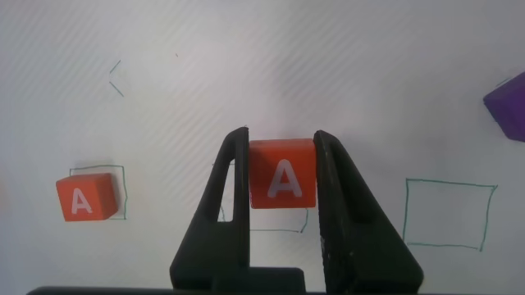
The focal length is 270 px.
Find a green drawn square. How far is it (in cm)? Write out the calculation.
Pixel: (411, 180)
Endpoints: (405, 211), (488, 218)
Apparent span = √((488 − 405)² + (218 − 211)²) = 83 px
Physical span ≈ 5.0 cm
Distance = focal length × physical span / apparent span = 270 × 5.0 / 83 = 16.3 cm
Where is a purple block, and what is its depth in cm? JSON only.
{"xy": [504, 101], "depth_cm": 14.0}
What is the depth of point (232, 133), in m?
0.119
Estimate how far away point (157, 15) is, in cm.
16.1
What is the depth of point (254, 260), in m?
0.188
